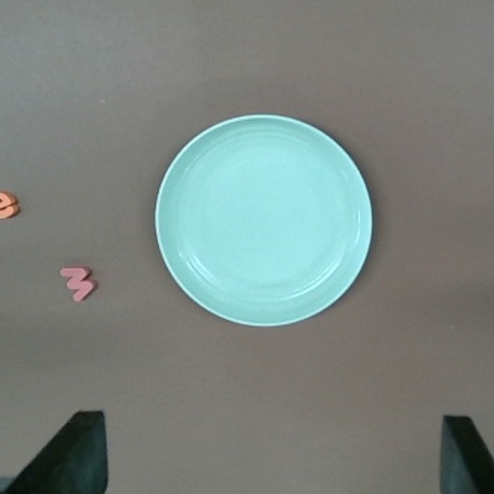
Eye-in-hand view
tip-to-green plate at (264, 220) offset: 35 mm to the left, 15 mm up and 386 mm forward
